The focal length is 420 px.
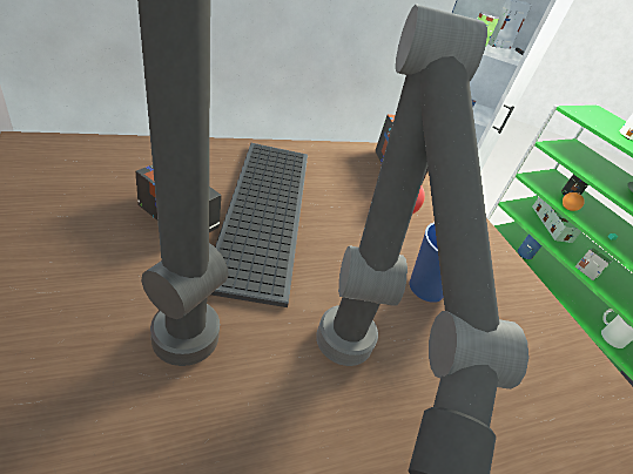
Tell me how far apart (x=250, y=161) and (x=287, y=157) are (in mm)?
84

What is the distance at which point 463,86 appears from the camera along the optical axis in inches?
15.68

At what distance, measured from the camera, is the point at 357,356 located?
0.572 m

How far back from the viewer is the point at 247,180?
834mm

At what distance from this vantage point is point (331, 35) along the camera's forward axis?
3.224 feet

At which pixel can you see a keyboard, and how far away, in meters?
[263, 227], 0.742 meters

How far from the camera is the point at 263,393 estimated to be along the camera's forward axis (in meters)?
0.537

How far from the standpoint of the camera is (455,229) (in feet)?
1.291

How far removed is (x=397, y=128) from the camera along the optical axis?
44.1 cm

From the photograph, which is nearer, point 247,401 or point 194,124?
point 194,124

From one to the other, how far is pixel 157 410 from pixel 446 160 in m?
0.422

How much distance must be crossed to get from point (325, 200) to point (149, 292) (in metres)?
0.459

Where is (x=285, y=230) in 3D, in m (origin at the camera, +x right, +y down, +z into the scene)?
(-0.053, -0.011, 0.747)

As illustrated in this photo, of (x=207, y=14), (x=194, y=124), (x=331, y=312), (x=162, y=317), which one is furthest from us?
(x=331, y=312)

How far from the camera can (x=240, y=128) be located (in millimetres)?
1081

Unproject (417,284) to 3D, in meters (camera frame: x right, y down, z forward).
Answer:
(0.168, 0.079, 0.704)

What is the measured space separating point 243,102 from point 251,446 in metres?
0.794

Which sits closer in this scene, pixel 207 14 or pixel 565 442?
pixel 207 14
